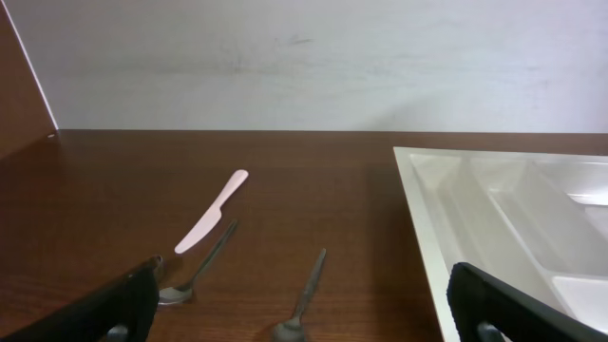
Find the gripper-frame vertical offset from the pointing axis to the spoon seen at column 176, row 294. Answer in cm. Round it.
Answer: The gripper should go 15cm down.
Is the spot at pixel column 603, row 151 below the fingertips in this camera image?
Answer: No.
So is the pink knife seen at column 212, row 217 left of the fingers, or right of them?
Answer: left
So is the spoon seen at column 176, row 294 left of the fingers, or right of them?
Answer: left
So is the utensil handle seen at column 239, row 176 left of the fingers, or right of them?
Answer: left
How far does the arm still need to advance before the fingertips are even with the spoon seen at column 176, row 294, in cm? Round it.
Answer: Close to 13cm.
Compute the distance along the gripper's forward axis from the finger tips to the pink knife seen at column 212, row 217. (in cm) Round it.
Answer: Close to 25cm.
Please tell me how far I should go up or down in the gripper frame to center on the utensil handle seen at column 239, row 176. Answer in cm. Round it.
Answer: You'd move 14cm down.
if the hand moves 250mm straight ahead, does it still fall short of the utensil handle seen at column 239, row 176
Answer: yes
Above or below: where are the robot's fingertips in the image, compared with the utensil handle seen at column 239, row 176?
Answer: In the image, the robot's fingertips are below the utensil handle seen at column 239, row 176.
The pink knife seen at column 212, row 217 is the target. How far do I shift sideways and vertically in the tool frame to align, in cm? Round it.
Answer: You'd move 11cm left and 15cm down.
